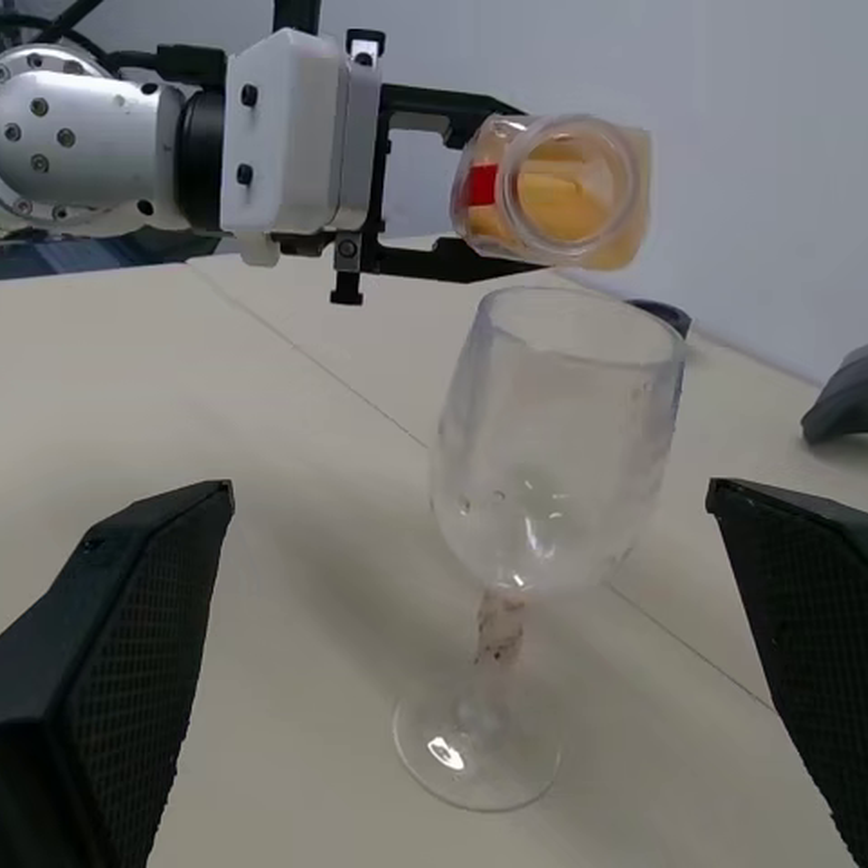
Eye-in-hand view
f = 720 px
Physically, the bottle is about 5.8 cm in length.
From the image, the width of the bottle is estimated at 3.9 cm.
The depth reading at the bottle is 19.7 cm.
